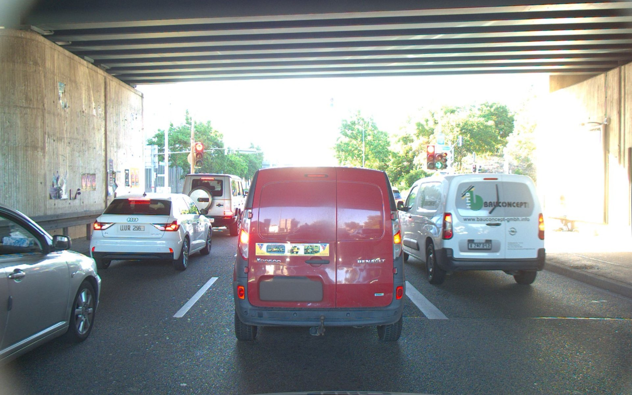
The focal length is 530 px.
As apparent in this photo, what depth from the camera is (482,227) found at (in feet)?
26.8

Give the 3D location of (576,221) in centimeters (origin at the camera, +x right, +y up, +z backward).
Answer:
(825, -85, -1719)

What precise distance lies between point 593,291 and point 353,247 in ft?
17.4

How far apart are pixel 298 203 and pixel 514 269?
455 cm

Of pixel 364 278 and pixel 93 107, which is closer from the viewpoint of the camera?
pixel 364 278

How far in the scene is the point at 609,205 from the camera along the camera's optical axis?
49.9 ft

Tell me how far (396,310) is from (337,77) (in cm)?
1459

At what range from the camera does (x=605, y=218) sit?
15.3m

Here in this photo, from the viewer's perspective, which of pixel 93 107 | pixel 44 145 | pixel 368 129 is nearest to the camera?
pixel 44 145

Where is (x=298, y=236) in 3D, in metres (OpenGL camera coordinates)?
(-0.22, -0.38, -5.04)

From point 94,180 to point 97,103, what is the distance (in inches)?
86.1

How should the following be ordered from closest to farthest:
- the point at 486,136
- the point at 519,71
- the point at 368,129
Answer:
the point at 519,71
the point at 486,136
the point at 368,129

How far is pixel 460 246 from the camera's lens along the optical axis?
8.23 meters

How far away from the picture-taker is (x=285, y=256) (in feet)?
16.5

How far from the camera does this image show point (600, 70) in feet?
58.5

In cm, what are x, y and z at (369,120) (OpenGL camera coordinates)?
(667, 965, -7331)

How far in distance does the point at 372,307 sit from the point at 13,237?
338cm

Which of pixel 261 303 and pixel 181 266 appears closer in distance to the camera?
pixel 261 303

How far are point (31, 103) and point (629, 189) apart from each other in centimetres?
1518

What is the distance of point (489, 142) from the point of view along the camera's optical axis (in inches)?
2768

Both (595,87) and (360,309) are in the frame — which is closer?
(360,309)

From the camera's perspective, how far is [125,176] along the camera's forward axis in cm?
1806

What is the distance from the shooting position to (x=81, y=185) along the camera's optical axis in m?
14.5
